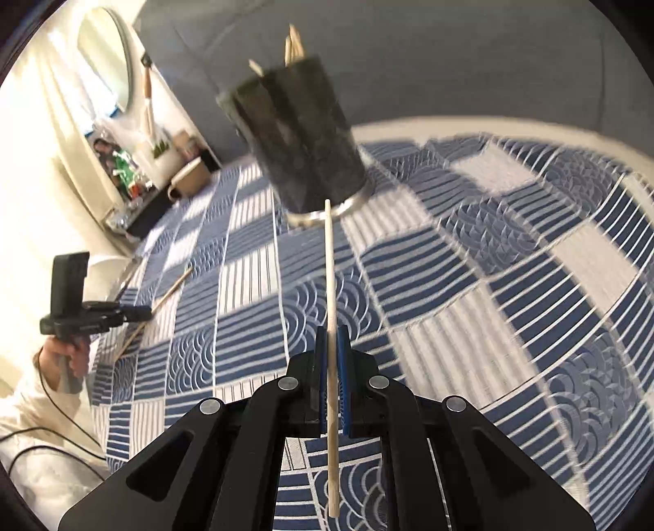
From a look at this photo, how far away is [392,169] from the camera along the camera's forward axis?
0.924 ft

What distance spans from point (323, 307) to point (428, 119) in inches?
14.04

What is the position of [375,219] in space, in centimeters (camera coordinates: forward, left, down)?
(23.4, -4.7, -5.0)

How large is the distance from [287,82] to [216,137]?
0.566 metres

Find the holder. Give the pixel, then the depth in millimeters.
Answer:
[302,135], 197 millimeters

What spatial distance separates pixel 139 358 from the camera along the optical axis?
0.246 meters

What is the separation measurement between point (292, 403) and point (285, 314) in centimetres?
13.2

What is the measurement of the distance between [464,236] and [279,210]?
229 mm

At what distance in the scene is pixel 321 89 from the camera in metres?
0.182

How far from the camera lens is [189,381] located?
195mm

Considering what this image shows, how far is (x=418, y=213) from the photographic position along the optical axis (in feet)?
0.702

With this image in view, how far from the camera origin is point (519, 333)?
4.70 inches

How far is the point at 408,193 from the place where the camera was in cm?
23.8

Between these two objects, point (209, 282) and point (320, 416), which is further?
point (209, 282)

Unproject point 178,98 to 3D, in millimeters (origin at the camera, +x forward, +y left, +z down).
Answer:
(507, 428, -503)

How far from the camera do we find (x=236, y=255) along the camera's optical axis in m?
0.291

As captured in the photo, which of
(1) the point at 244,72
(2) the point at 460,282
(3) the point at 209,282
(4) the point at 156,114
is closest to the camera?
(2) the point at 460,282

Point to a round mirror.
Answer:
(106,61)

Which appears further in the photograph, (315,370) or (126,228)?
(126,228)
